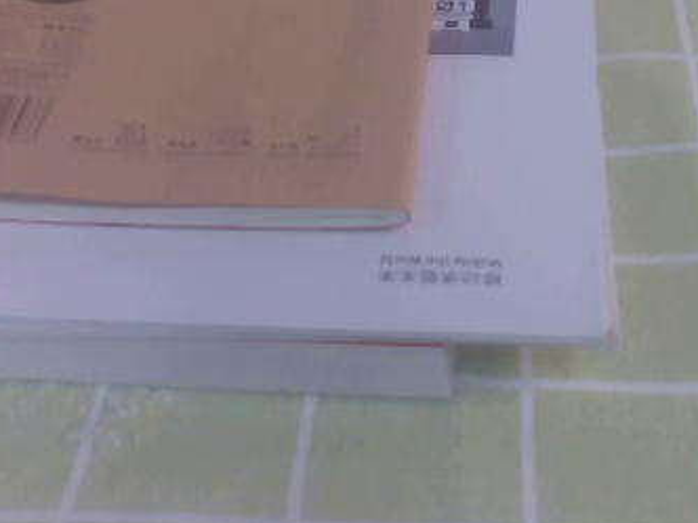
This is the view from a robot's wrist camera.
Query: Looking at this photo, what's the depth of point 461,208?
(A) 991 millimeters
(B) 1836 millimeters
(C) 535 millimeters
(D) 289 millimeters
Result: D
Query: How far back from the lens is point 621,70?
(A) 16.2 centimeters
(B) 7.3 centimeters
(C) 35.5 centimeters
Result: C
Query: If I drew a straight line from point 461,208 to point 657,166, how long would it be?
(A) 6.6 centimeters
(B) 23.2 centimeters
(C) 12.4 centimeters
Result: A
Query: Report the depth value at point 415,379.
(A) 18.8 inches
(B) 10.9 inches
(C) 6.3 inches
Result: B
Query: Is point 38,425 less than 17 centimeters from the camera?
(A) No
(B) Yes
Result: A
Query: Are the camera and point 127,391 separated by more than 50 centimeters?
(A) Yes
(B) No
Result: B
